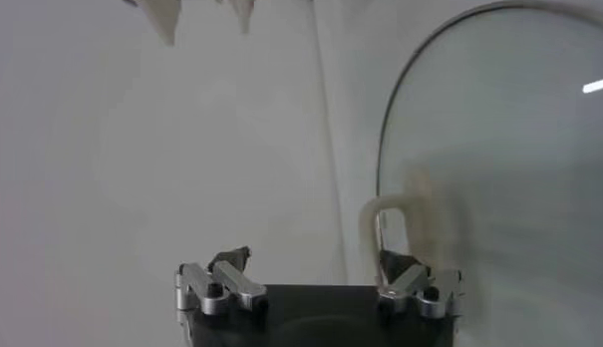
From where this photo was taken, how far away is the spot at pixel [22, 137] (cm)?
~49.6 cm.

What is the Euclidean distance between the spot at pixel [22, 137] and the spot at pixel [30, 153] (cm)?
~2.7 cm.

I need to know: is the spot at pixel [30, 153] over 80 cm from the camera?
No.

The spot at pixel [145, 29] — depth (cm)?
~51.7 cm.

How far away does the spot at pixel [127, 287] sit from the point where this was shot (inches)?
~19.9 in.

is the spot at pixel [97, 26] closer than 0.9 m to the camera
Yes.

